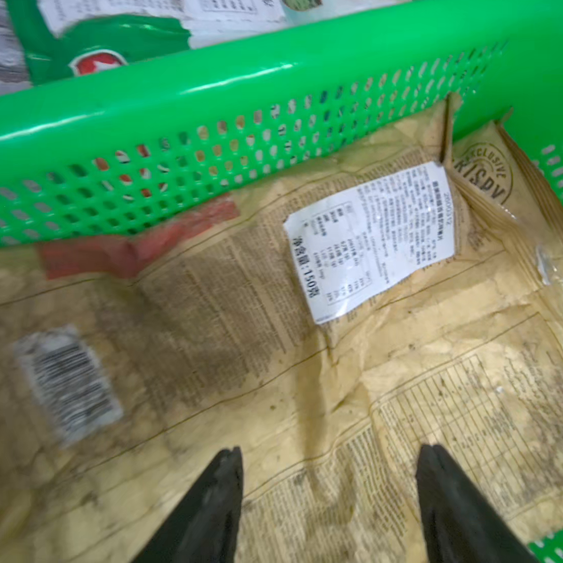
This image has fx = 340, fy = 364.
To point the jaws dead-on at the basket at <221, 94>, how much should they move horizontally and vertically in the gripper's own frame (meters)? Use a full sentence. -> The alignment correction needed for the basket at <221, 94> in the gripper frame is 0.037 m to the left and 0.083 m up.
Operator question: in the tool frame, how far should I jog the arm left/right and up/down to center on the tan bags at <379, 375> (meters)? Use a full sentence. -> The in-plane displacement from the gripper axis to the tan bags at <379, 375> amounts to 0.024 m to the right and 0.034 m down.
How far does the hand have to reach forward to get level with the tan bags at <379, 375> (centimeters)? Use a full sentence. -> The remaining forward travel before the fingers are even with the tan bags at <379, 375> is 6.5 cm.
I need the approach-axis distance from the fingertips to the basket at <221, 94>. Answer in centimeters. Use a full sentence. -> For the fingertips to be even with the basket at <221, 94>, the arm must advance 6.5 cm.
